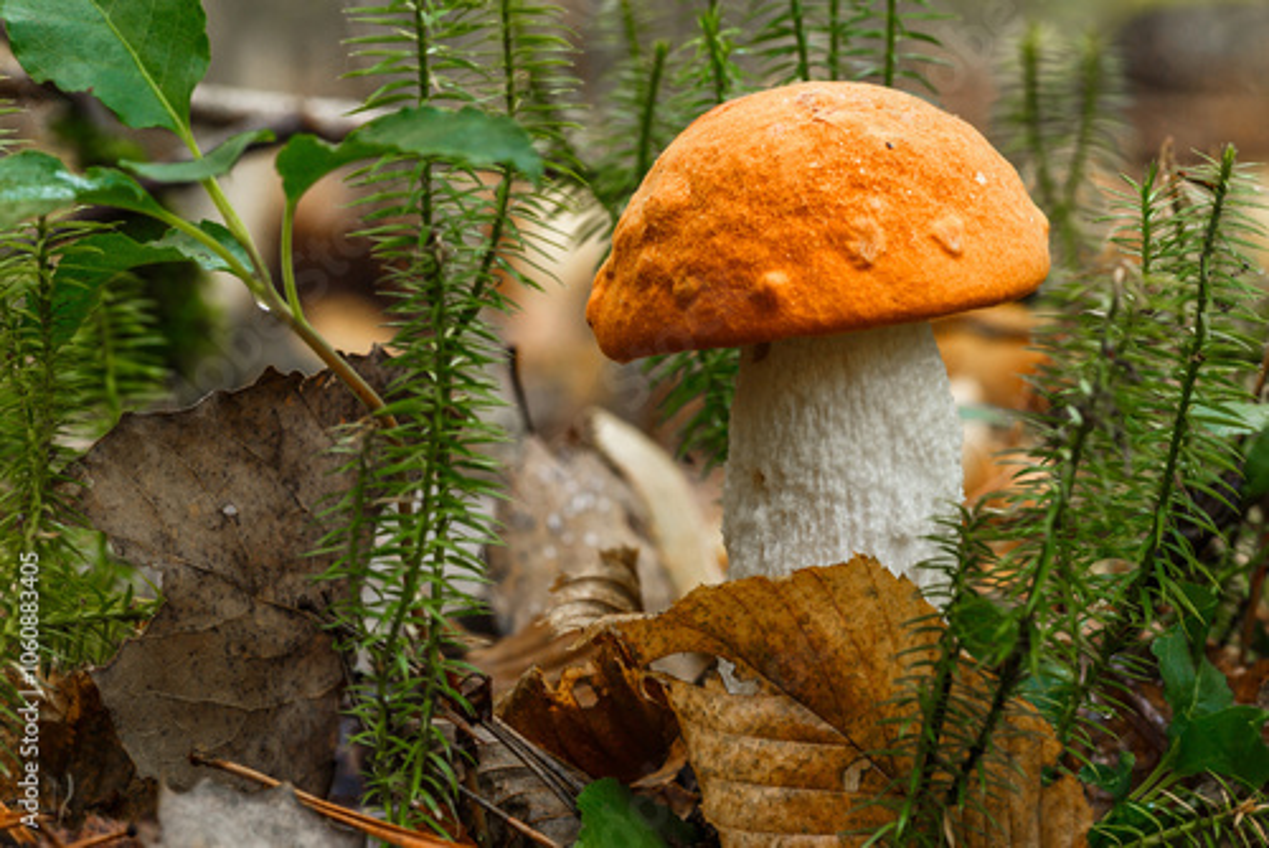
The green leaf located at (412,140) is how far from the camera?
(A) 5.5 inches
(B) 3.4 inches
Answer: A
In this picture, how far from the camera is the mushroom?
(A) 3.1 inches
(B) 2.1 inches
(C) 6.4 inches
(D) 4.4 inches
Answer: C
is point (854,214) closer than 9 inches to the camera
(A) Yes
(B) No
Answer: A
For this image, determine the depth of the curled dry leaf located at (229,575).
(A) 1.5 inches
(B) 0.7 inches
(C) 6.7 inches
(D) 3.1 inches
Answer: C
What's the camera's distance to the white mushroom stem?
(A) 7.4 inches
(B) 4.6 inches
Answer: A
From the mushroom located at (826,305), how far is the white mushroom stem located at (841,453)?
(A) 1.2 inches
(B) 2.4 inches
Answer: A
Give the depth of point (6,389) relative to the camera.
(A) 20.4 inches
(B) 7.1 inches
(C) 4.2 inches
(D) 12.0 inches
Answer: B
Work out how far point (239,608) is from the camera's viewpoint.
(A) 3.4 inches
(B) 6.7 inches
Answer: B
